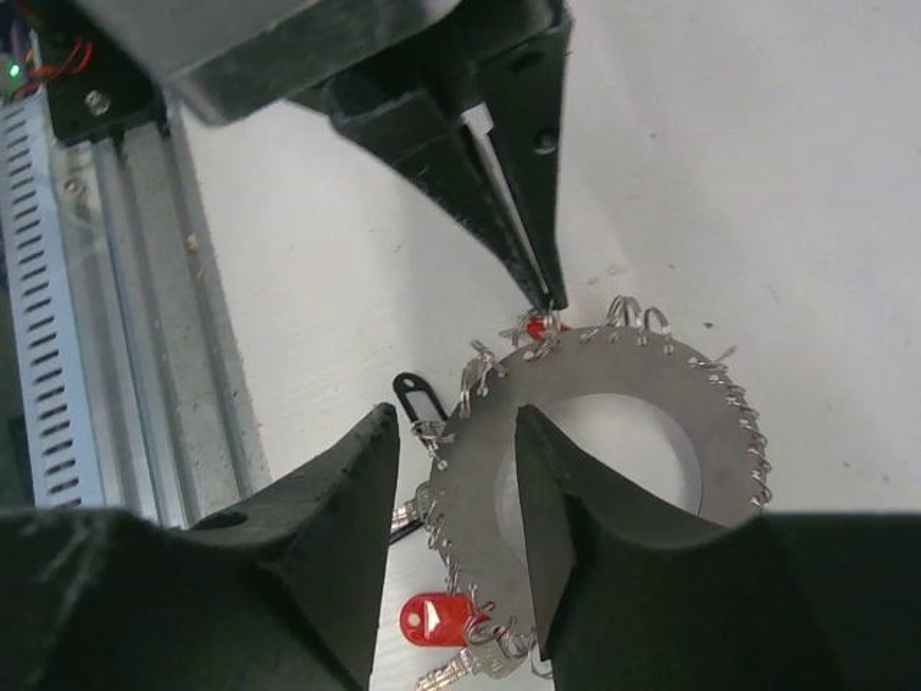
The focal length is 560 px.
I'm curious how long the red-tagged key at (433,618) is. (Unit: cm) close to 3 cm
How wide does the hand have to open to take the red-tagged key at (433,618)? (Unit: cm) About 2 cm across.
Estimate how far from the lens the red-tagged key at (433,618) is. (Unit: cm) About 25 cm from the camera.
